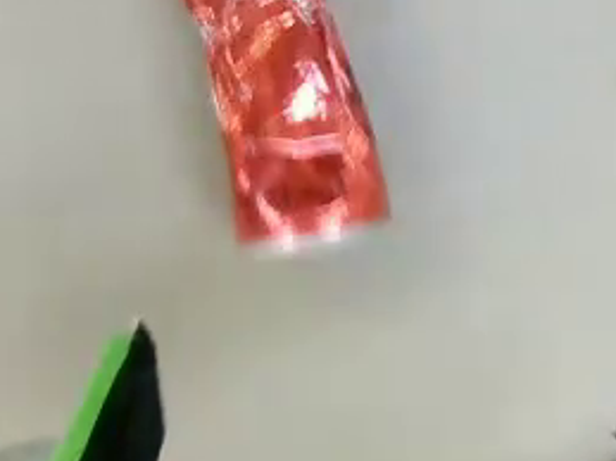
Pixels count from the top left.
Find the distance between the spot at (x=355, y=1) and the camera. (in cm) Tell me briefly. The distance from the camera to the spot at (x=355, y=1) is 29.3 centimetres.
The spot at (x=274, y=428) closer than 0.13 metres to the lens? No
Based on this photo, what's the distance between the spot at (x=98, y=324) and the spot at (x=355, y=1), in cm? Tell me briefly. Measured in 3D, the distance from the spot at (x=98, y=324) to the spot at (x=355, y=1) is 14.9 centimetres.
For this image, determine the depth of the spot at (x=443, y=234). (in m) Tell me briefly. Seen from the camera, the spot at (x=443, y=234) lies at a depth of 0.310 metres.
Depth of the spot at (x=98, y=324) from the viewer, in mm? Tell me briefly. The spot at (x=98, y=324) sits 309 millimetres from the camera.
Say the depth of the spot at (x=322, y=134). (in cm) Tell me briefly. From the lens, the spot at (x=322, y=134) is about 25.6 centimetres away.
